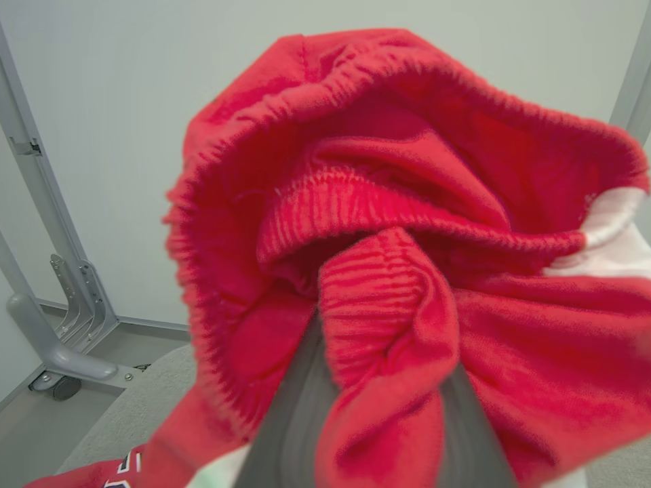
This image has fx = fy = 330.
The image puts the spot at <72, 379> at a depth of 75.7 cm.
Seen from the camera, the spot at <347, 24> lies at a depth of 44.8 cm.
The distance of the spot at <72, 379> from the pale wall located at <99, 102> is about 57.5 cm.
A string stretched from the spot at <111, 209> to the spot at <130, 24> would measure 36.1 cm.
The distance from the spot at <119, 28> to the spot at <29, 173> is 36.7 cm.
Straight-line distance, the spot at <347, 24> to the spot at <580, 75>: 33.4 cm.
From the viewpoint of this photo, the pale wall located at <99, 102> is 61.0 cm away.
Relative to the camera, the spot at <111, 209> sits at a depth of 72.6 cm.
